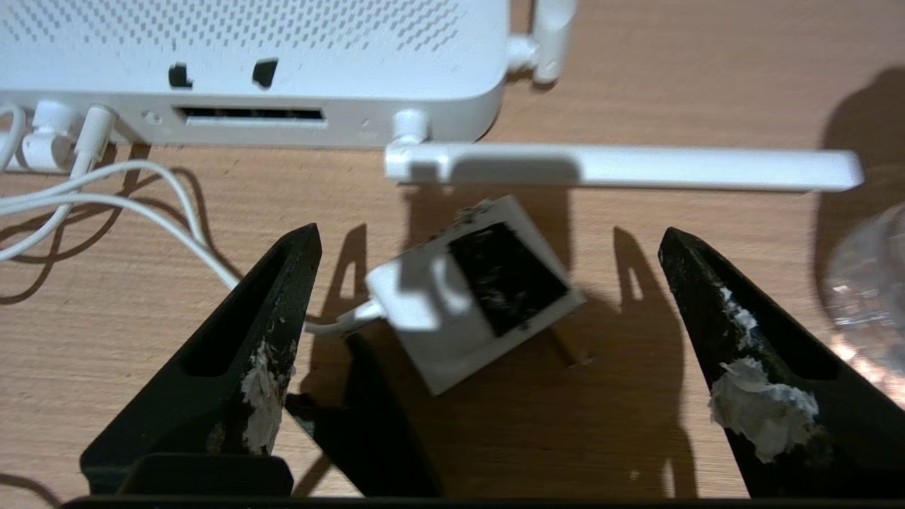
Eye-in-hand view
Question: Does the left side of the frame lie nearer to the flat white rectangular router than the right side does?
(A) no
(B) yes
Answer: B

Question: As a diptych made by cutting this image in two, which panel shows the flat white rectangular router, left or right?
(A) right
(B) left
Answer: B

